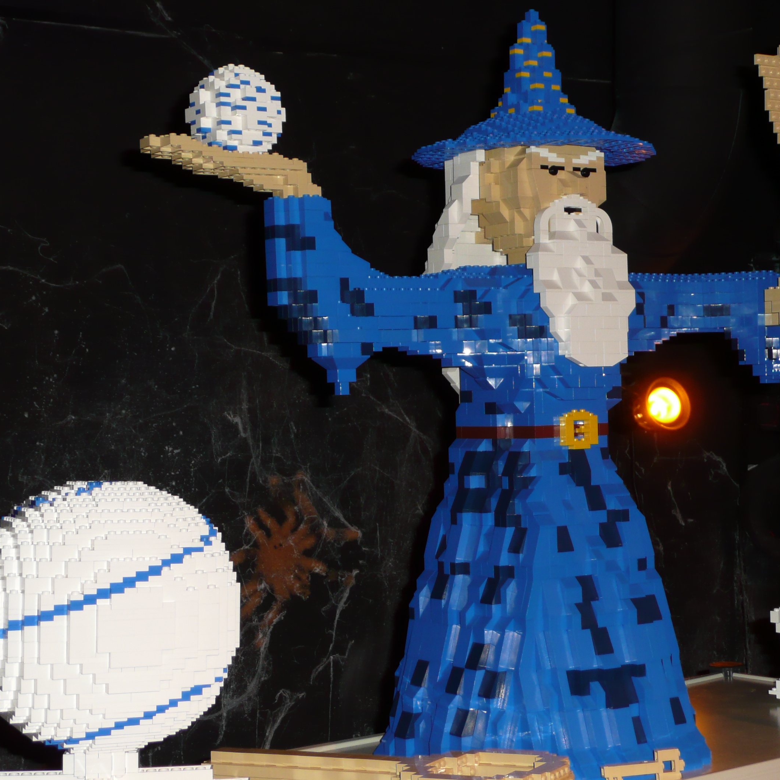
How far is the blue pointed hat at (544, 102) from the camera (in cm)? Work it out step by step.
Edge pixels: (415, 153), (656, 152)
True size ≈ 19.3 cm
Size in pixels = √((656 - 415)² + (153 - 152)²) = 241 px
Focal length ≈ 1740 px
Depth = focal length · true size / size in pixels = 1740 · 19.3 / 241 = 139.3 cm
